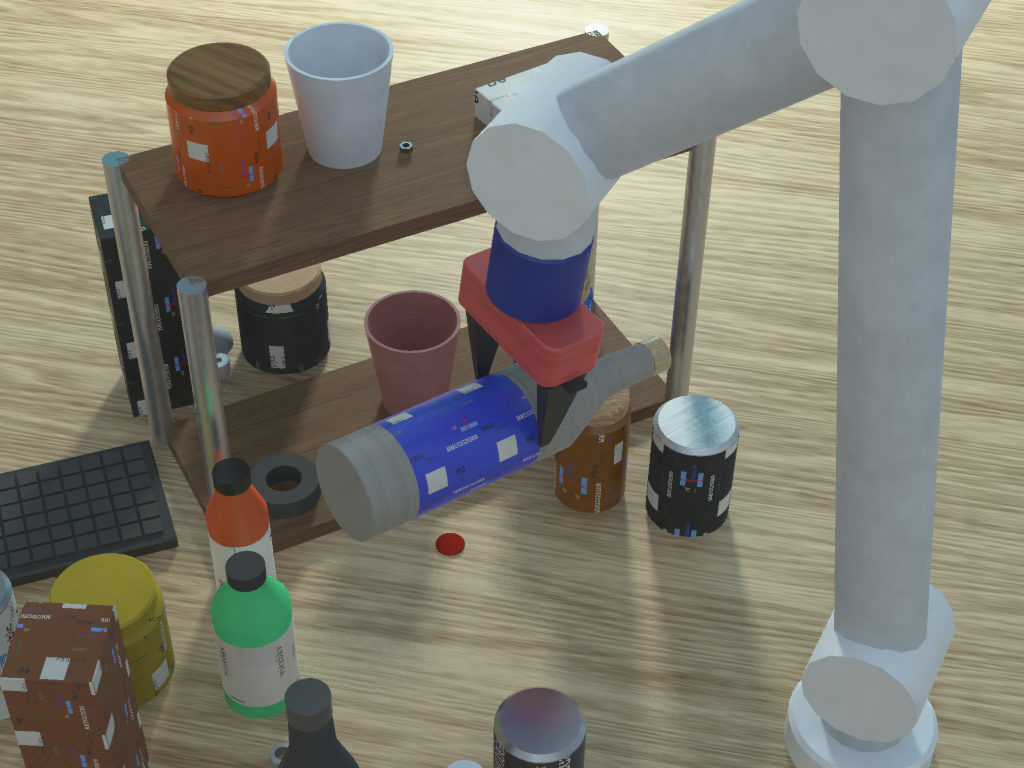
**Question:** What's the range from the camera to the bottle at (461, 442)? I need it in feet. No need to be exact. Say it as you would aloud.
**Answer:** Four feet.

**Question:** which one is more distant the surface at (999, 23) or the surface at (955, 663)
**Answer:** The surface at (999, 23).

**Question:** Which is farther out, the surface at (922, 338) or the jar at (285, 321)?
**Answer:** The jar at (285, 321).

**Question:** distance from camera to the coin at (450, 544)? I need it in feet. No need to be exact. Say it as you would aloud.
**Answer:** Five feet.

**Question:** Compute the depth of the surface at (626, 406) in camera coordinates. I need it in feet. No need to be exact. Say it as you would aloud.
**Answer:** Five feet.

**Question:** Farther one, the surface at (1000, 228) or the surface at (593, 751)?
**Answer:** The surface at (1000, 228).

